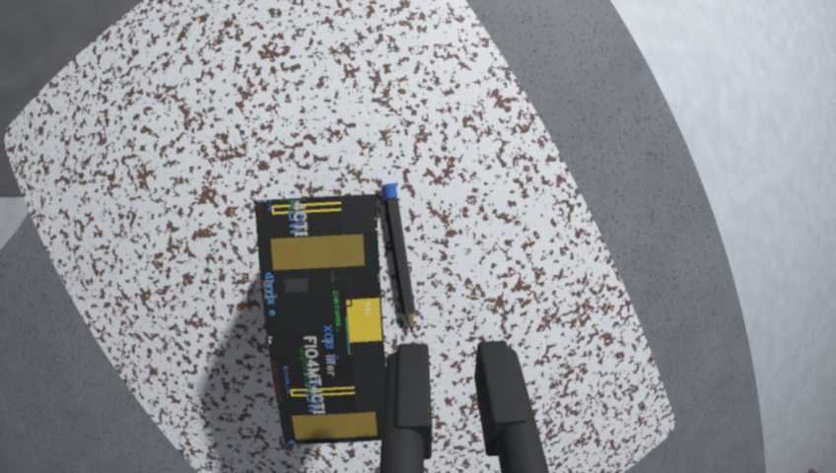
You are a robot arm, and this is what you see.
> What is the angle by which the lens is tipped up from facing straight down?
approx. 9°
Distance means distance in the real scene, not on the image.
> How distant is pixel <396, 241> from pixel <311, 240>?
approx. 13.1 cm
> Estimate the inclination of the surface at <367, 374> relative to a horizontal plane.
approx. 0°
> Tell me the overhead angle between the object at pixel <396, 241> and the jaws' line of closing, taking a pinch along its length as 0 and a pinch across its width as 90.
approx. 82°
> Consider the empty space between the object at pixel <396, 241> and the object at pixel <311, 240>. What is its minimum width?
approx. 0.9 cm
